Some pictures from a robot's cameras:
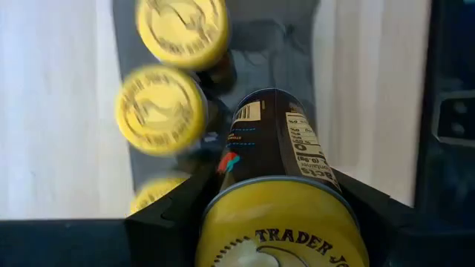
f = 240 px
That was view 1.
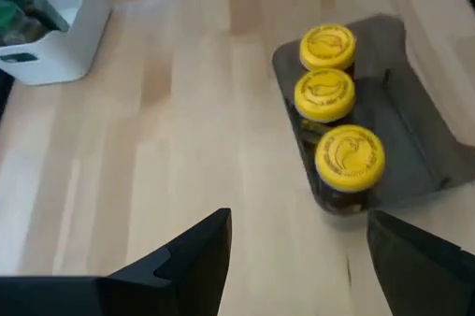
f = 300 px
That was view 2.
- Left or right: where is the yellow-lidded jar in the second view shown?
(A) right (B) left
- (A)
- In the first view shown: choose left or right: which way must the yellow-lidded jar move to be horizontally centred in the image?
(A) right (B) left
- (A)
